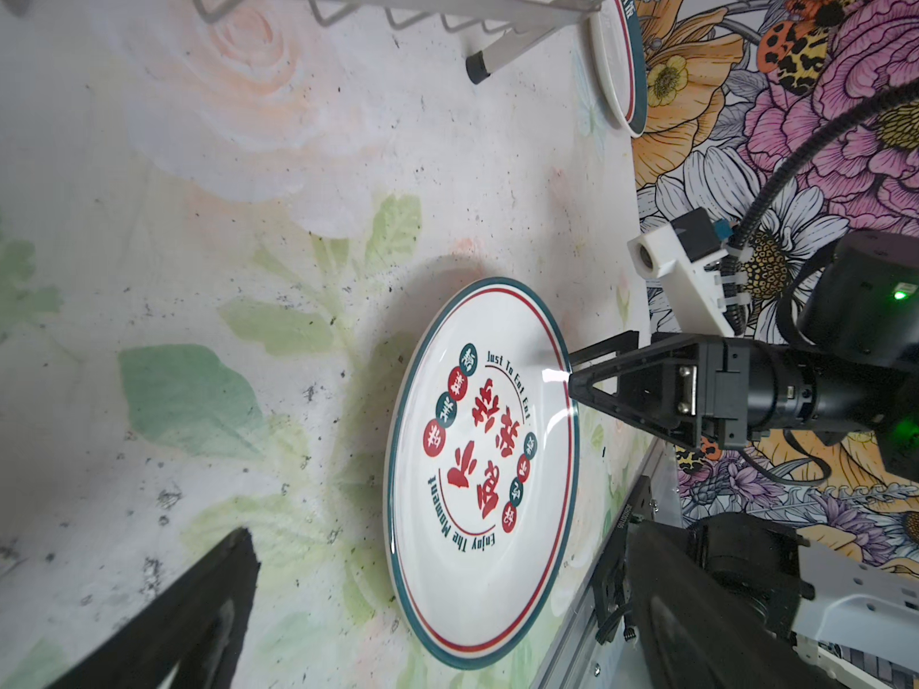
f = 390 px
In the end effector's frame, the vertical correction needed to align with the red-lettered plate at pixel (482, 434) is 7.4 cm down.
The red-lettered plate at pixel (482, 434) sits 24.2 cm from the camera.
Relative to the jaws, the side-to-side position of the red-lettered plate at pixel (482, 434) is 2.3 cm right.
